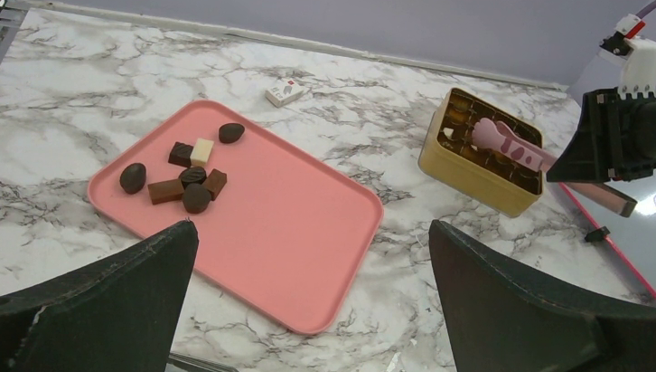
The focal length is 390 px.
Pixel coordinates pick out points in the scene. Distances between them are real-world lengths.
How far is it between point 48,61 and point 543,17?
0.89m

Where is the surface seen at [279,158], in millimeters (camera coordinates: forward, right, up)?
(537, -66, 37)

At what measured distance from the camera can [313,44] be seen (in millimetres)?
731

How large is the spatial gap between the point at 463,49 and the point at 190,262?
2.731 ft

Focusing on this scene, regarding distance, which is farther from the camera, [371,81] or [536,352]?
[371,81]

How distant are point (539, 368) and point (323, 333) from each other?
14.34 inches

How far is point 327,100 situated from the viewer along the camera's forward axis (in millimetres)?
651

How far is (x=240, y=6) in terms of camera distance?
67.7cm

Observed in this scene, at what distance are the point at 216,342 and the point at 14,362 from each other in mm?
342

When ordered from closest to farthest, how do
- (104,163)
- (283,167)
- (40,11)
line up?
(104,163) < (283,167) < (40,11)

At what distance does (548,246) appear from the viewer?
23.38 inches

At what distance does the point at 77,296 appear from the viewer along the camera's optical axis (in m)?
0.08

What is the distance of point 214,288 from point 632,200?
0.46 metres

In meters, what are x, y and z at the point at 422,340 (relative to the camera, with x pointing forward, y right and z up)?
(0.441, 0.106, -0.174)

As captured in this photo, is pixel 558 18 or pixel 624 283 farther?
pixel 558 18

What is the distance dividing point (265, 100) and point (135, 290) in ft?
1.74

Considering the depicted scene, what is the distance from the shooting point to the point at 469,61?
863 mm

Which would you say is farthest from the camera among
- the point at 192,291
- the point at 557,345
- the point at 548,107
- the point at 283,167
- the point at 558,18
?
the point at 548,107

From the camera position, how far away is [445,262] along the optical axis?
0.425 ft

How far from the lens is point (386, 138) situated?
0.63 m

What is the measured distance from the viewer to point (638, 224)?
59.4 centimetres

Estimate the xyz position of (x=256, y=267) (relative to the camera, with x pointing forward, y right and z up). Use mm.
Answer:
(434, -79, -89)

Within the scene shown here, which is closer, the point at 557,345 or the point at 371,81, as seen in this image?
the point at 557,345
